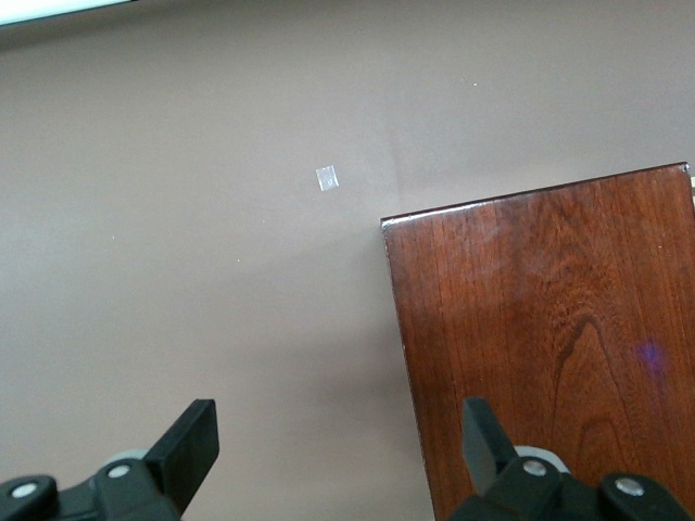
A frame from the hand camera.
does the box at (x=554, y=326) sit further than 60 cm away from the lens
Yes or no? No
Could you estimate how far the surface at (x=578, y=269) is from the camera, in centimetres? 35.1
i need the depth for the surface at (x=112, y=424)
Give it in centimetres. 60.6
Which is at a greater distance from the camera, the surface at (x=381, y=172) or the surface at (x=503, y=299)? surface at (x=381, y=172)
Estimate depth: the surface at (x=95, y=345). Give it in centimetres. 60.0
